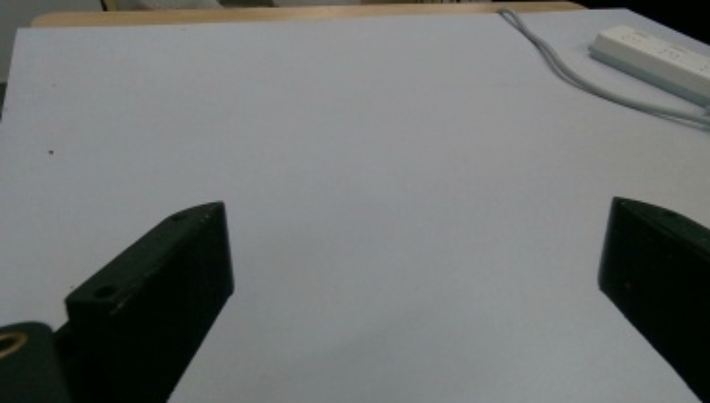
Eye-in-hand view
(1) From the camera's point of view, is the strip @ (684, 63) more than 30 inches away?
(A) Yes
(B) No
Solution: (B) No
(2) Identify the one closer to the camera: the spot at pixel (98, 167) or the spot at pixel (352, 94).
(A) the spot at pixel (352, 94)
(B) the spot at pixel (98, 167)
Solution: (B) the spot at pixel (98, 167)
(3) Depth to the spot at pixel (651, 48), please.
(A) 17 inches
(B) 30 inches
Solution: (A) 17 inches
